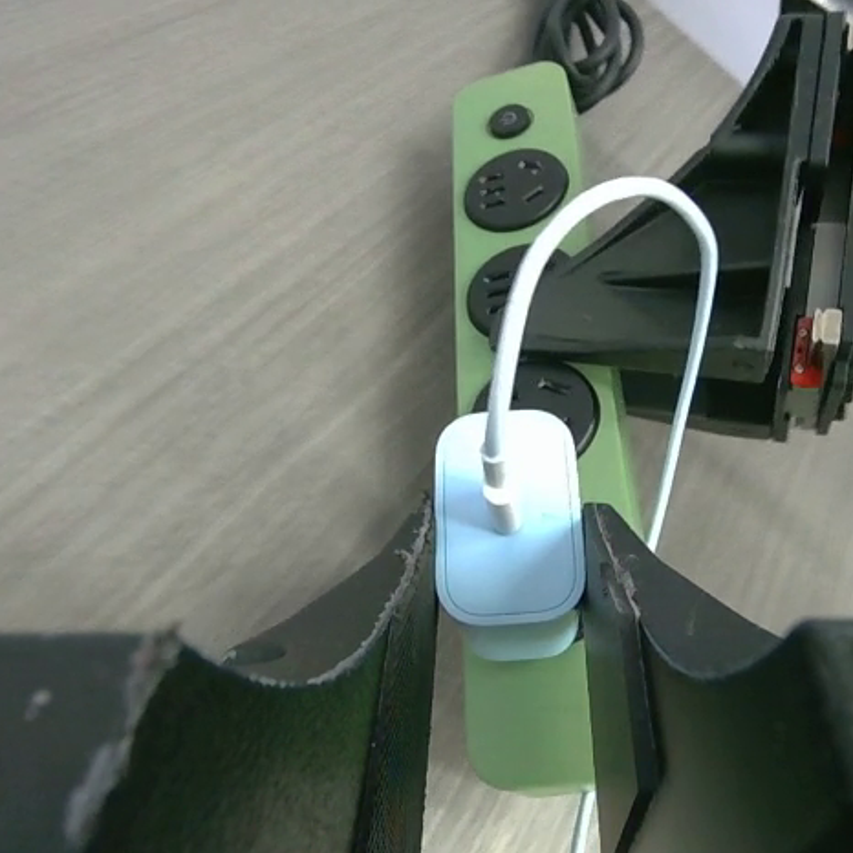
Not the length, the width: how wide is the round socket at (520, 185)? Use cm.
I'd estimate 3.5 centimeters.
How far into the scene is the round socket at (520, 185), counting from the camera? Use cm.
23.6 centimeters.
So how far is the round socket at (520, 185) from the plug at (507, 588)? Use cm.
About 15.6 centimeters, straight-line.
